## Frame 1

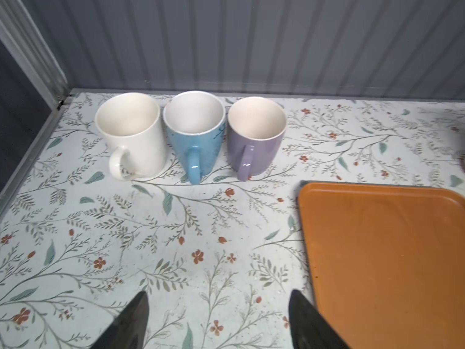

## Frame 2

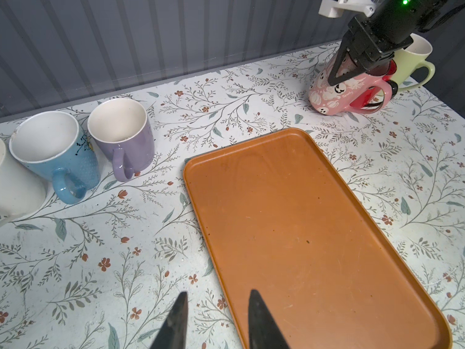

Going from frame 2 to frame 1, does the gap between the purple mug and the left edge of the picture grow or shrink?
grow

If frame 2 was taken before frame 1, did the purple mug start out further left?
yes

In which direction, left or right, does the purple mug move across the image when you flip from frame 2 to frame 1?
right

